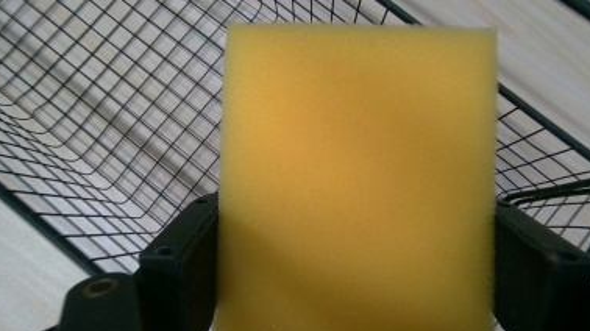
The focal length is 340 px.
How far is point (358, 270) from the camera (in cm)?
8.0
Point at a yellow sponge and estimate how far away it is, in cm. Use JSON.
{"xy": [358, 203], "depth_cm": 8.0}
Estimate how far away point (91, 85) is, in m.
0.204
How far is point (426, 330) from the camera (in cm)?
8.1
